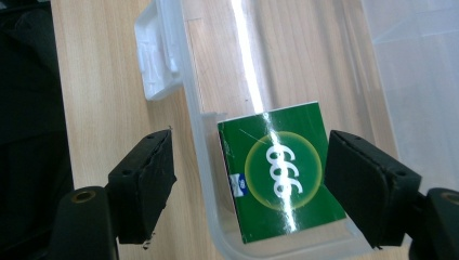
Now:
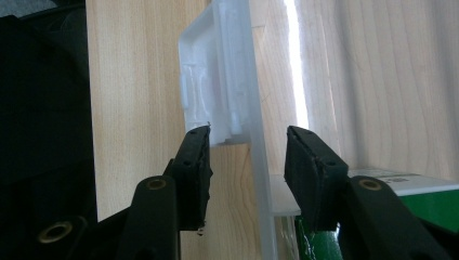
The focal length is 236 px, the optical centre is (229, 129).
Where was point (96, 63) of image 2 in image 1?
[64, 49]
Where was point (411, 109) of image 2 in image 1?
[308, 74]
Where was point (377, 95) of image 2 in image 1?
[284, 66]
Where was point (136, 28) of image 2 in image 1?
[98, 21]
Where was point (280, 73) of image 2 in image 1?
[215, 52]
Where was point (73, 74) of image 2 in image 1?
[37, 64]
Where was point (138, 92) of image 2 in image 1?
[102, 72]
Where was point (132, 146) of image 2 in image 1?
[100, 115]
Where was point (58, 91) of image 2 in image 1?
[26, 78]
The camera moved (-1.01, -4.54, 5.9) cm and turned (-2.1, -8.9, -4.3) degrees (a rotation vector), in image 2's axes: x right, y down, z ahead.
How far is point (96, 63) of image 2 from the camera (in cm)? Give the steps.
Same point in image 1: (64, 49)
Lens distortion: small
Corrected for the turn = (64, 49) rotated by (2.1, 8.9, 4.3) degrees = (118, 37)
Parallax in y = 37 − 63 = -26 px
Pixels from centre = 37 − 129 = -92 px
Depth = (focal length × move down − pixels from centre × move ahead) ÷ parallax = (236 × (-4.54) − (-92) × 5.9) ÷ (-26) = (-1071.44 − (-542.8)) ÷ (-26) = -528.64 ÷ (-26) = 20.3 cm
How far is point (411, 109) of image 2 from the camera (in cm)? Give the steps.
Same point in image 1: (308, 74)
Lens distortion: small
Corrected for the turn = (308, 74) rotated by (2.1, 8.9, 4.3) degrees = (357, 69)
Parallax in x = 357 − 411 = -54 px
Pixels from centre = 357 − 229 = 128 px
Depth = (focal length × move right − pixels from centre × move ahead) ÷ parallax = (236 × (-1.01) − 128 × 5.9) ÷ (-54) = (-238.36 − 755.2) ÷ (-54) = -993.56 ÷ (-54) = 18.4 cm
